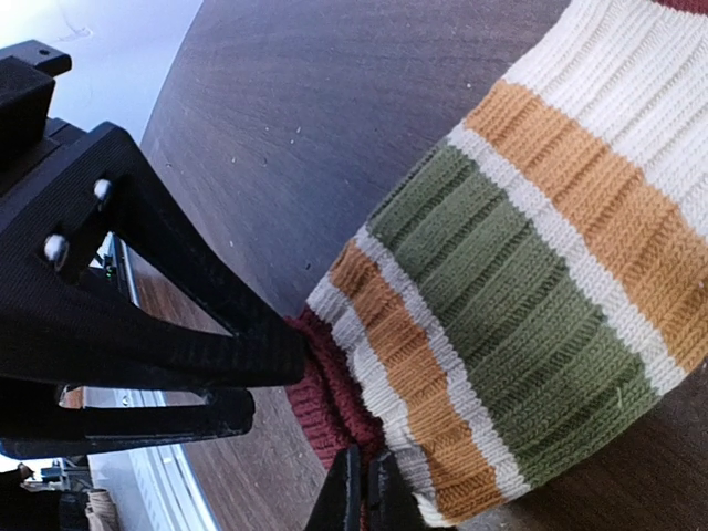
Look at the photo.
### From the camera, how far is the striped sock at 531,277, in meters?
0.071

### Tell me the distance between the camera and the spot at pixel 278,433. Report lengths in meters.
0.131

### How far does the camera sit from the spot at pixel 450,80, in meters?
0.099

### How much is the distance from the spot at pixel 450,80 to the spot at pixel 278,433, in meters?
0.136

